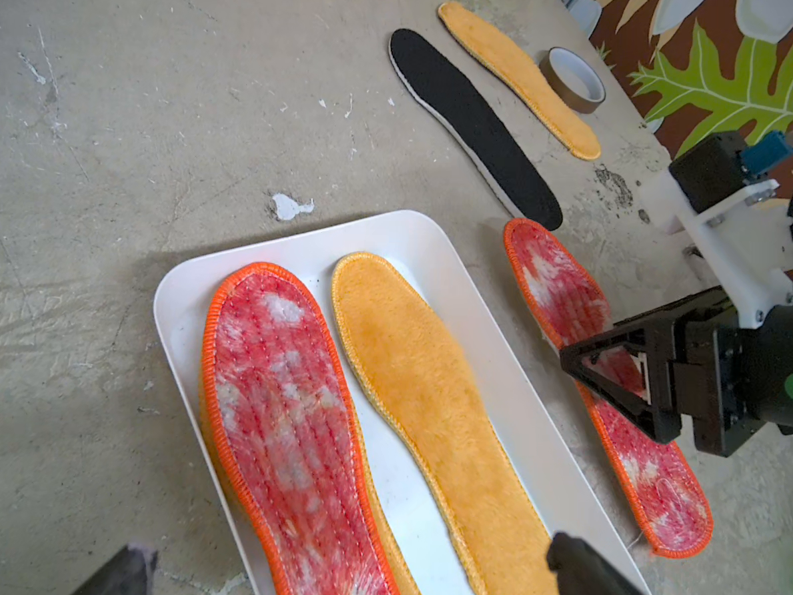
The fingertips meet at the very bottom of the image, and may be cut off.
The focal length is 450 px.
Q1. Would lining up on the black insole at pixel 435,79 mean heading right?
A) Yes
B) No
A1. A)

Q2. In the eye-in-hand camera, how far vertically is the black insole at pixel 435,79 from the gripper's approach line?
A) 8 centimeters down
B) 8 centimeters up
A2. B)

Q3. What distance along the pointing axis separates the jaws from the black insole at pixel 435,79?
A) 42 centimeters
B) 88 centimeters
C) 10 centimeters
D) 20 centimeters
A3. A)

